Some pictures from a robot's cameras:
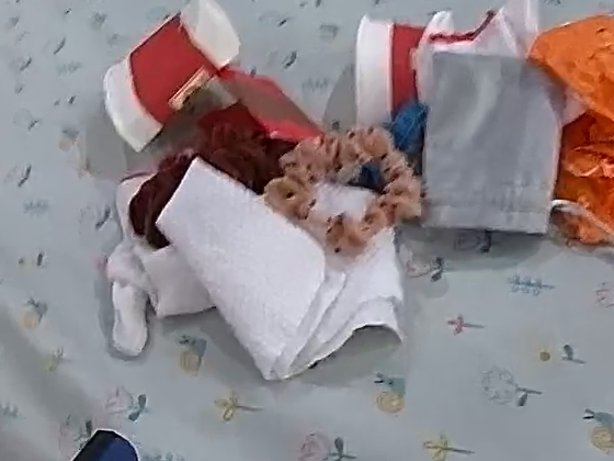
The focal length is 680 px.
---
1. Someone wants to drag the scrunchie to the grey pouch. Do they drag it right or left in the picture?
Right.
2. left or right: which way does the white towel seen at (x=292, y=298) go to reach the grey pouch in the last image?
Right.
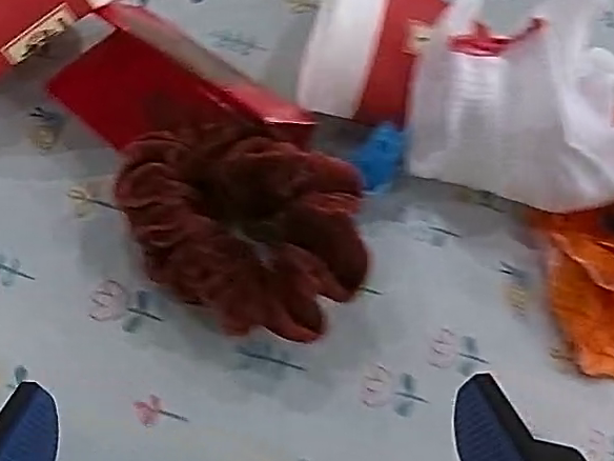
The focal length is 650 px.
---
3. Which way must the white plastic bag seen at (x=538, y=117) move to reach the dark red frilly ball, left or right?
Left.
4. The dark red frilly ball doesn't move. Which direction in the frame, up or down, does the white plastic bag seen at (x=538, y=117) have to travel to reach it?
Down.
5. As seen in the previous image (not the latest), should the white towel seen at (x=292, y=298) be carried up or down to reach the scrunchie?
Up.
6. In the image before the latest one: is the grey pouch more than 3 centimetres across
Yes.
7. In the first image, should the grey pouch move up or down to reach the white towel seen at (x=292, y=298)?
Down.
